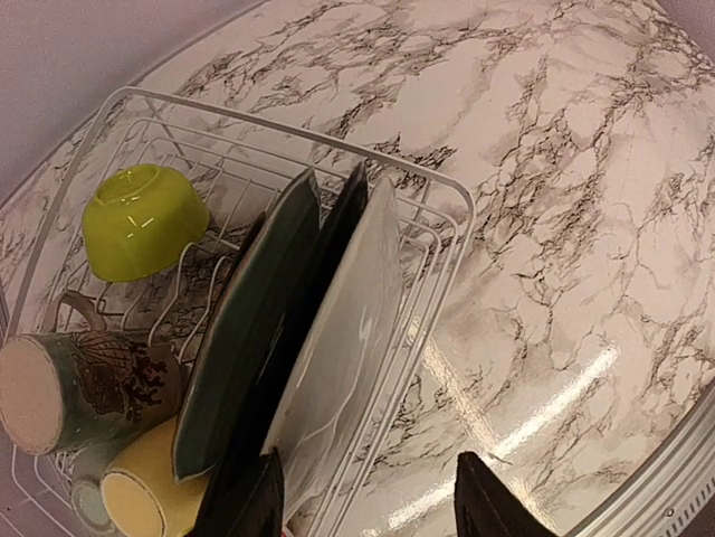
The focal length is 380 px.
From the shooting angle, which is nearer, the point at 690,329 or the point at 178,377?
the point at 178,377

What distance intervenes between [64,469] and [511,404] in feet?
1.570

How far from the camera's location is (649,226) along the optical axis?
32.9 cm

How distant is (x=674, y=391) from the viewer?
0.974 feet

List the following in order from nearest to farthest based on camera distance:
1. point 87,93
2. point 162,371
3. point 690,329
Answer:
point 162,371, point 690,329, point 87,93

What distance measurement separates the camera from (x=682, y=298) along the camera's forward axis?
314mm

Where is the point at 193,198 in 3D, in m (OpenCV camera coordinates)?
(-0.134, -0.061, 0.271)

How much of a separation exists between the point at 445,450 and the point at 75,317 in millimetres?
402

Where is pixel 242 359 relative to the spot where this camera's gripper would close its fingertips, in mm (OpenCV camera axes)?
(-46, -22, 40)

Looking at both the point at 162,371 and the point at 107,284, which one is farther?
the point at 107,284

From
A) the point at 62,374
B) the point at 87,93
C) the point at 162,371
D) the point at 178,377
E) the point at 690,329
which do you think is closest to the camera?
the point at 62,374

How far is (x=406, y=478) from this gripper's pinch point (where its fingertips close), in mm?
240

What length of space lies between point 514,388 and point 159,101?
49.4cm

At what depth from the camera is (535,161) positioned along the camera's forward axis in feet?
1.130

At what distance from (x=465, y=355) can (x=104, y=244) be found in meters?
0.304

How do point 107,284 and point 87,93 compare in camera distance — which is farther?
point 87,93

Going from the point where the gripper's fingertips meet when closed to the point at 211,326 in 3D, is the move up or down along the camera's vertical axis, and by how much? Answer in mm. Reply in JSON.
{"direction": "up", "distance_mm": 37}

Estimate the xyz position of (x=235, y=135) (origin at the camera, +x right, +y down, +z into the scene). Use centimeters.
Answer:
(-13.5, -14.6, 35.9)

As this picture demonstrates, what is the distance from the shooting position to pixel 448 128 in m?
0.353

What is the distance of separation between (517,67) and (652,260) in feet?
0.863

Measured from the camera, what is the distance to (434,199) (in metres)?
0.339

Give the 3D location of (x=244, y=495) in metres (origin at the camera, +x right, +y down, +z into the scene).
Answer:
(-0.026, 0.048, 0.070)

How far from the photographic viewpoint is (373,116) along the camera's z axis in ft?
1.172

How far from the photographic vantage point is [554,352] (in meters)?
0.311

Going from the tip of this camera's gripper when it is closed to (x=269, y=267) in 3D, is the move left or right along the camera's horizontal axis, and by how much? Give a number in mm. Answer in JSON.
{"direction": "left", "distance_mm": 36}

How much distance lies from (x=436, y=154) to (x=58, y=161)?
47.3 centimetres

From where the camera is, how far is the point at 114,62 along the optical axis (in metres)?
0.352
